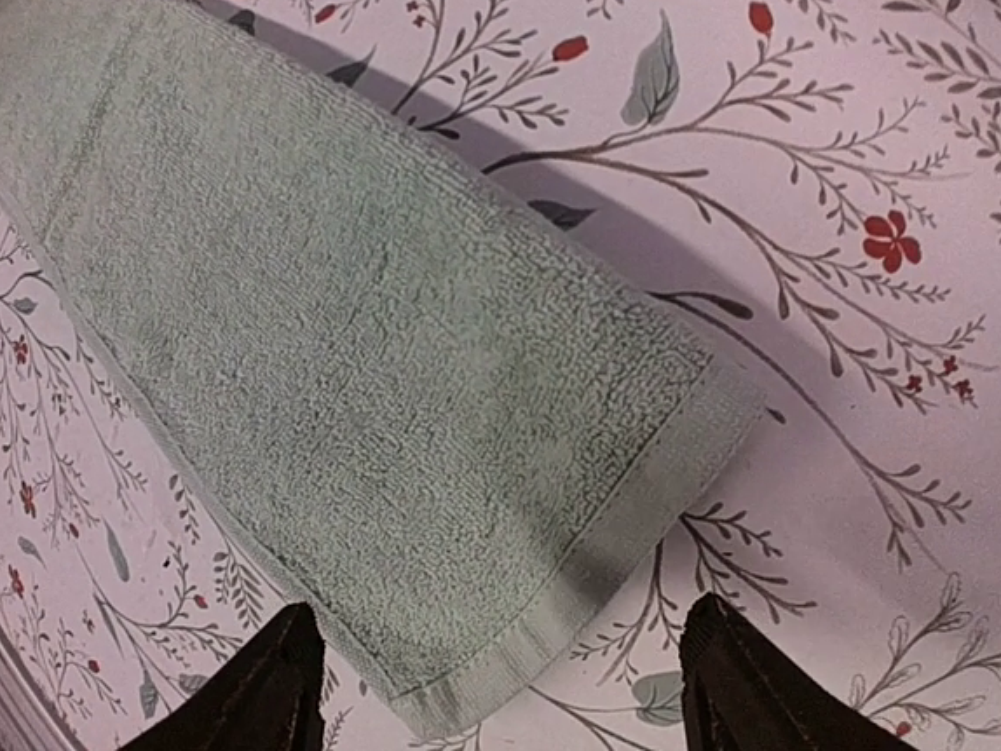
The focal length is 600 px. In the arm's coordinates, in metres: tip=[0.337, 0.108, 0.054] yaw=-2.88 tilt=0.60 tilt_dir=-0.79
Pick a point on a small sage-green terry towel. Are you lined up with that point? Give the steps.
Small sage-green terry towel: pixel (450, 427)
Going straight down, the gripper lands at: (549, 572)
Offset right in the image ≈ -0.024 m
Offset up in the image ≈ 0.032 m
Image right, in the arm's axes = (cos(yaw), sin(yaw)) = (cos(-2.88), sin(-2.88)) = (-0.966, -0.259)
Image up, in the arm's axes = (-sin(yaw), cos(yaw)) = (0.259, -0.966)
Move = offset right × image right + offset up × image up = -0.024 × (-0.966, -0.259) + 0.032 × (0.259, -0.966) = (0.031, -0.025) m
Goal = tip + move = (0.337, 0.108) + (0.031, -0.025) = (0.368, 0.083) m
Distance to move = √(0.031² + (-0.025)²) = 0.040 m
Lined up (within 0.02 m)? 0.040 ≥ 0.02, so no
